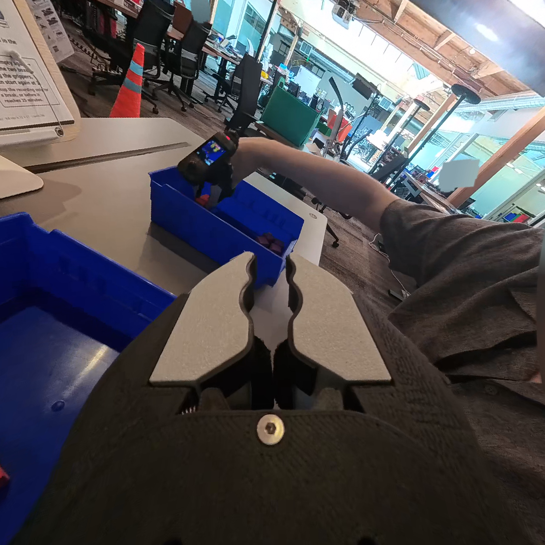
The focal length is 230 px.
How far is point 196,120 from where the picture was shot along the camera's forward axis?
3331mm

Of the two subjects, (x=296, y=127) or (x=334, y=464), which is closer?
(x=334, y=464)

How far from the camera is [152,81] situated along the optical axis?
122.92 inches

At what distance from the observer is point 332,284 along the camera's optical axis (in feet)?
0.33

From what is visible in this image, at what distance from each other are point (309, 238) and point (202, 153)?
17.39 inches

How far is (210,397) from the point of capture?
0.06 metres

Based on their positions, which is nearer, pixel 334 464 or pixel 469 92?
pixel 334 464

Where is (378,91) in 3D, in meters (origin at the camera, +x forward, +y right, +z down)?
(2.345, 1.087, -1.853)

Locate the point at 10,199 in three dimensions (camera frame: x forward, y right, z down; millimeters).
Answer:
(357, -409, -114)

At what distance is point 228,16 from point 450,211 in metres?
6.13

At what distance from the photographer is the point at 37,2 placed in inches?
66.38

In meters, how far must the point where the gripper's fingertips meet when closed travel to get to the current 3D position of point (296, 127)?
2.09

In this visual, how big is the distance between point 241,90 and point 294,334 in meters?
2.55

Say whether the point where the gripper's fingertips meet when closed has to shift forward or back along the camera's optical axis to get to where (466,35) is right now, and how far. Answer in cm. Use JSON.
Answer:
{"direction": "forward", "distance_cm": 275.9}

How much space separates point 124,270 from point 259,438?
0.847 ft

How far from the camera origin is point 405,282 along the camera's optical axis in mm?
2806

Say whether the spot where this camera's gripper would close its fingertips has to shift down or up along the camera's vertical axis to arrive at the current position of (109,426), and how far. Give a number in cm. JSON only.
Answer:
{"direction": "down", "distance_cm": 4.6}

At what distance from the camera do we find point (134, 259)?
0.39m

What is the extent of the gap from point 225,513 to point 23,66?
1.747 feet

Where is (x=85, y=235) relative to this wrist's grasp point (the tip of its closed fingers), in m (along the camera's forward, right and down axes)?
(0.231, -0.306, -0.051)

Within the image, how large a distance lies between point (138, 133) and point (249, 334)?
87.3 centimetres

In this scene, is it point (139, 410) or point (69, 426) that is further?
point (69, 426)

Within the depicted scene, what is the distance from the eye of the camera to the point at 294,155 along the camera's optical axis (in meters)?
0.45

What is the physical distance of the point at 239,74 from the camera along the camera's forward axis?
379.7 cm

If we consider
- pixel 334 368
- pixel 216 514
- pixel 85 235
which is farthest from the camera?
pixel 85 235

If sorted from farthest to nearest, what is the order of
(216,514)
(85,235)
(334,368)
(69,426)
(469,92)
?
(469,92)
(85,235)
(69,426)
(334,368)
(216,514)

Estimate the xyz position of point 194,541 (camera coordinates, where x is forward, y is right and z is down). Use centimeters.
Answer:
(3.6, -1.2, 4.3)
